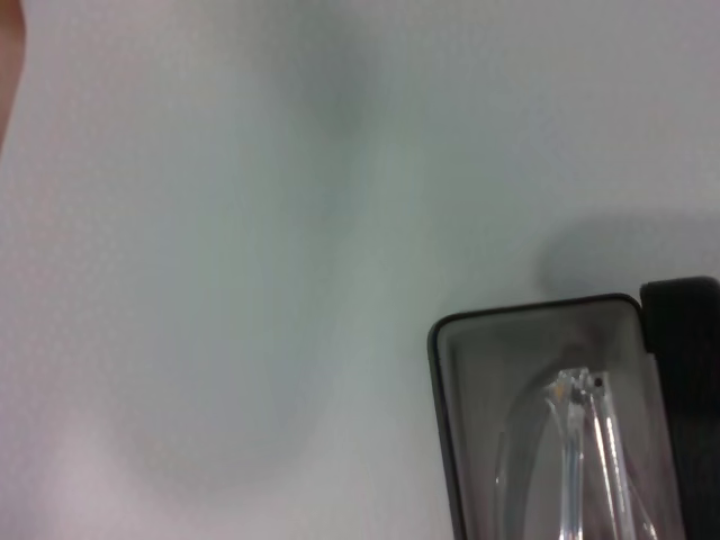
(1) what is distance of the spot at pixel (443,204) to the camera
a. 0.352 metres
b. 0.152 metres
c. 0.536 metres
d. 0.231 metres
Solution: d
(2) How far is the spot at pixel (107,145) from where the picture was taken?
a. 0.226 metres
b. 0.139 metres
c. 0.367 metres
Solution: a
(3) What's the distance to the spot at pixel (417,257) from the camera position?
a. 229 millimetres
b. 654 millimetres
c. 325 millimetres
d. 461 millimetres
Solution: a
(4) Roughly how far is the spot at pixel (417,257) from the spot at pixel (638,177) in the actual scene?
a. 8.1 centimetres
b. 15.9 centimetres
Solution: a
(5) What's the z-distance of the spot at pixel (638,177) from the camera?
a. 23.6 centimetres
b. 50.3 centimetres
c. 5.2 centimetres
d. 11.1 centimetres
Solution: a
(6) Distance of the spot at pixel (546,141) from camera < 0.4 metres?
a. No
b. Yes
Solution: b
